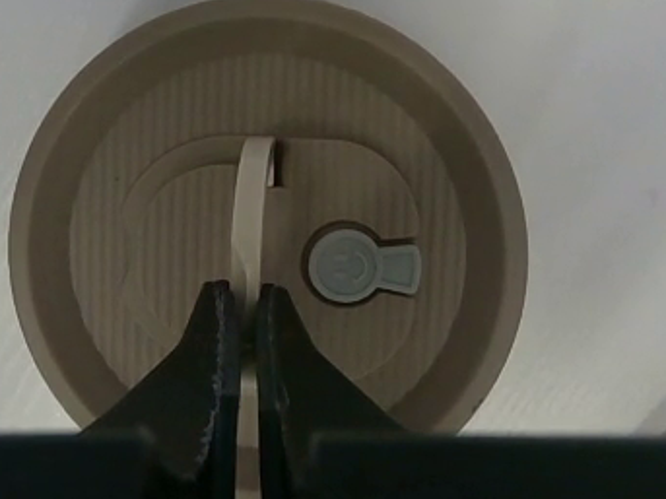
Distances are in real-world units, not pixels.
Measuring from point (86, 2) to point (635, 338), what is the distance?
0.651 feet

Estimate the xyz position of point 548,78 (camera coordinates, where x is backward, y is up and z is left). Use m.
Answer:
(-0.233, 0.052, -0.064)

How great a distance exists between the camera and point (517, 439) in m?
0.036

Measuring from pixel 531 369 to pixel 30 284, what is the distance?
157 mm

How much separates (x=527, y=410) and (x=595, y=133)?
8.9 centimetres

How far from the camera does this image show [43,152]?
16.1 cm

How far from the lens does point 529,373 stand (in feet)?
0.816

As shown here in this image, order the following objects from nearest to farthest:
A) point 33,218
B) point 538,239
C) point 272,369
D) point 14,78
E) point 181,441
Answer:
1. point 181,441
2. point 272,369
3. point 33,218
4. point 14,78
5. point 538,239

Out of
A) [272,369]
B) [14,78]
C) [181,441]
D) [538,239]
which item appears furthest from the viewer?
[538,239]

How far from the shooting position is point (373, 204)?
0.165m

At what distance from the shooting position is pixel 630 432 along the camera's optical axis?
0.255 meters

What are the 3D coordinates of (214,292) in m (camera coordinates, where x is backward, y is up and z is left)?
(-0.139, -0.008, 0.022)

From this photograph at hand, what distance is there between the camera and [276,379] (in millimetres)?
97

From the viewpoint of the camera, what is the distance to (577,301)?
246 mm

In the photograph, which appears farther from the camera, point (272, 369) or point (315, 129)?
point (315, 129)

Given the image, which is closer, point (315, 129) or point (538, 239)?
point (315, 129)

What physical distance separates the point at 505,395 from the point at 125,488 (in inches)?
8.92

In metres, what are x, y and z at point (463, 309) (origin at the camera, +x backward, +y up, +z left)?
(-0.169, -0.013, -0.028)

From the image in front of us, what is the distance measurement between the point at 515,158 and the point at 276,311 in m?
0.132

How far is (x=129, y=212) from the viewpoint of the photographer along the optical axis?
0.165 metres

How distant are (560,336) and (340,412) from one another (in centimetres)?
17.4

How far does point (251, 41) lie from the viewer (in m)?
0.161
